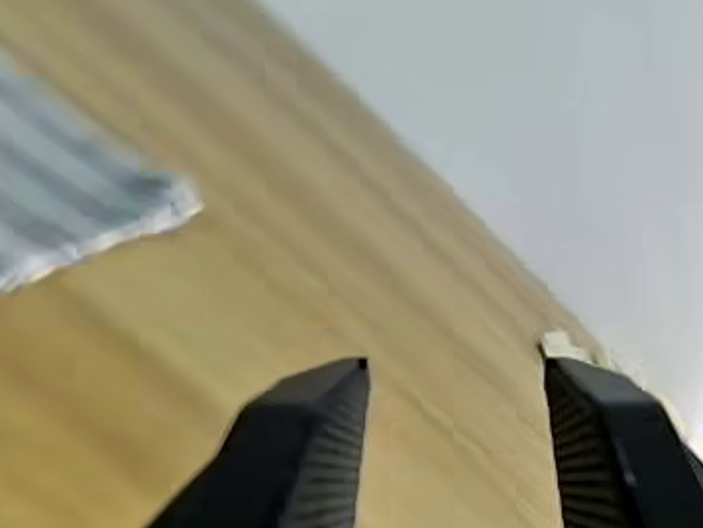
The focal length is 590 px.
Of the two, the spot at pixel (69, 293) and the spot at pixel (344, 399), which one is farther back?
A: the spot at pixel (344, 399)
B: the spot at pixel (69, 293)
B: the spot at pixel (69, 293)
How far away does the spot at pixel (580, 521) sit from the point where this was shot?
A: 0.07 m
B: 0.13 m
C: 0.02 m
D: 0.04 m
A: 0.07 m
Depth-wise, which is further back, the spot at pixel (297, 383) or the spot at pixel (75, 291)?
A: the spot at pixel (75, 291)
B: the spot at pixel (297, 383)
A: the spot at pixel (75, 291)
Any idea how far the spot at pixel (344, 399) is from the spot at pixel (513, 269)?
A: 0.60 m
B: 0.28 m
A: 0.60 m
